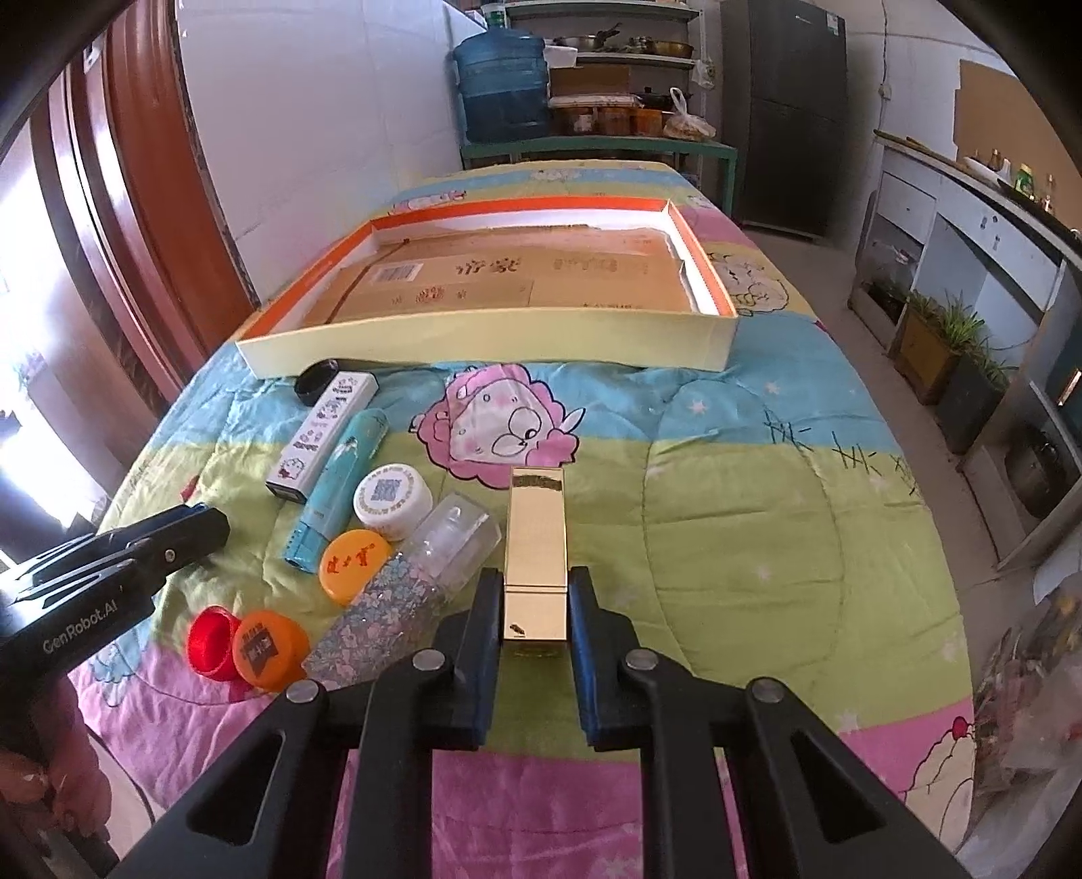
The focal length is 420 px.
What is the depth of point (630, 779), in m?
0.09
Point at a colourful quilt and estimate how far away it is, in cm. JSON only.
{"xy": [745, 511], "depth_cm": 14.4}
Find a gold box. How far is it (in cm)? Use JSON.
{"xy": [535, 568], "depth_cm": 11.4}
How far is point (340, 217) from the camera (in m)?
0.45
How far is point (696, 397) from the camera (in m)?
0.18
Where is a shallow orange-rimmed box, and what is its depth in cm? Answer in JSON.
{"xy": [276, 343], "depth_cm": 20.5}
